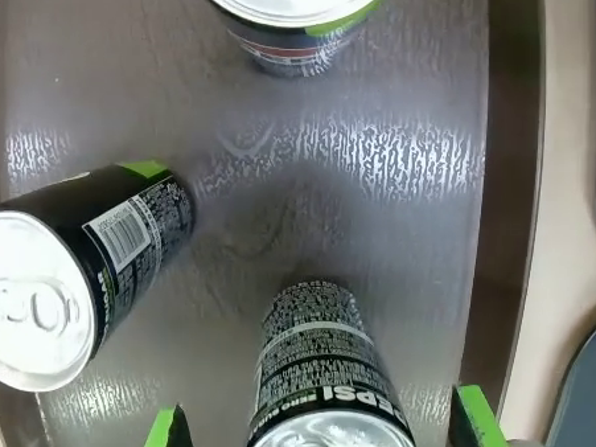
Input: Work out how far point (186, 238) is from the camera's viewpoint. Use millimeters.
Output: 218 mm.
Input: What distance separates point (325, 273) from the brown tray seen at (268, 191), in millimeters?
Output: 49 mm.
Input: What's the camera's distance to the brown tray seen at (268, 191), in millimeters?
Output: 224 mm.
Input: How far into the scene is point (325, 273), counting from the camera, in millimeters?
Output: 232 mm.
